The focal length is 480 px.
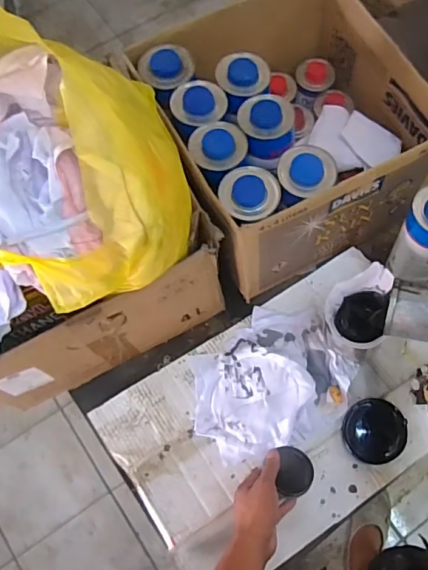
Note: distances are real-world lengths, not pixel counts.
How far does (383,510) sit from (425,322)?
2.757ft

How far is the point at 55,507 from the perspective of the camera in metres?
1.347

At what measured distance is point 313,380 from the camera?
2.337 feet

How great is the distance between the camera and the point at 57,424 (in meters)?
1.440

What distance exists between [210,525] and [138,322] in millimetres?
313

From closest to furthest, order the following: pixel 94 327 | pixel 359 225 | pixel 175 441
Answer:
pixel 94 327 < pixel 175 441 < pixel 359 225

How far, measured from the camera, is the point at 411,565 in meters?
0.681

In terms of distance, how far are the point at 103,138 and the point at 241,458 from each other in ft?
1.522

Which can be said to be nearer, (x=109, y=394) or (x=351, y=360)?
(x=351, y=360)

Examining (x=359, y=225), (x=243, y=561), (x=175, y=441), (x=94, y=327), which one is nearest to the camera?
(x=243, y=561)

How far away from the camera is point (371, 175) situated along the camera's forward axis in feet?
2.231

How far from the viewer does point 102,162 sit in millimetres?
543

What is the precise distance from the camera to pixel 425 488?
1.236m

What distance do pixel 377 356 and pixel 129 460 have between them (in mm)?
425

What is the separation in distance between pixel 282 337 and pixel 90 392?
321 millimetres

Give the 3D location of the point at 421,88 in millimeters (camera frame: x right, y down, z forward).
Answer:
(318, -292, 742)

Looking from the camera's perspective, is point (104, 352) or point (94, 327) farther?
point (104, 352)

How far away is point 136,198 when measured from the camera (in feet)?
1.788

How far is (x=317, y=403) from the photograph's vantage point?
2.334 ft

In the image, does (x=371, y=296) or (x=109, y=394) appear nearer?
(x=371, y=296)

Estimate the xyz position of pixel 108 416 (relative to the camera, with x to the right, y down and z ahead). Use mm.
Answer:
(-158, 208, 750)

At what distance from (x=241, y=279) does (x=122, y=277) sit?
271 millimetres

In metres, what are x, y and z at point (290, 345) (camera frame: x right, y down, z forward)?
(0.127, 0.102, 0.765)
